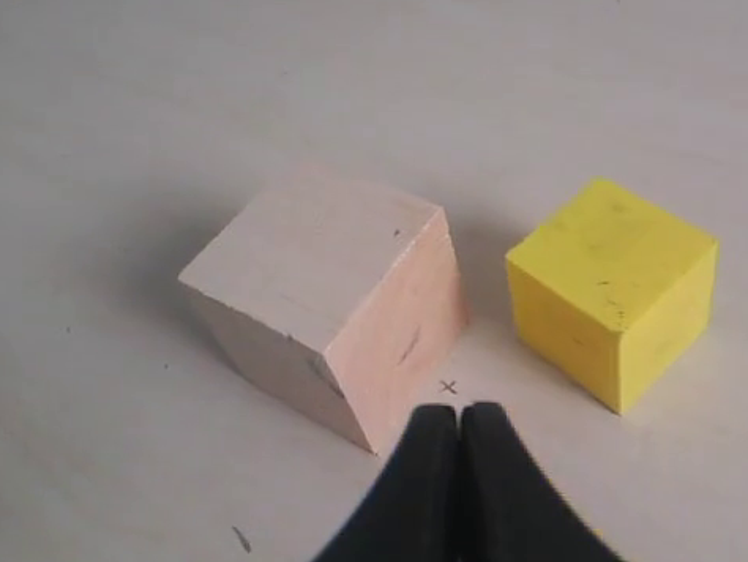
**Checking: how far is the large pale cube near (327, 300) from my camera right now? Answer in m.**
0.293 meters.

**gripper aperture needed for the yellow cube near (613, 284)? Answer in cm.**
8.6 centimeters.

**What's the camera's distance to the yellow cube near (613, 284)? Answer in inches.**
11.9 inches.

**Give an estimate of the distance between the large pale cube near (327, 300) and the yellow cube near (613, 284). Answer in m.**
0.110 meters.

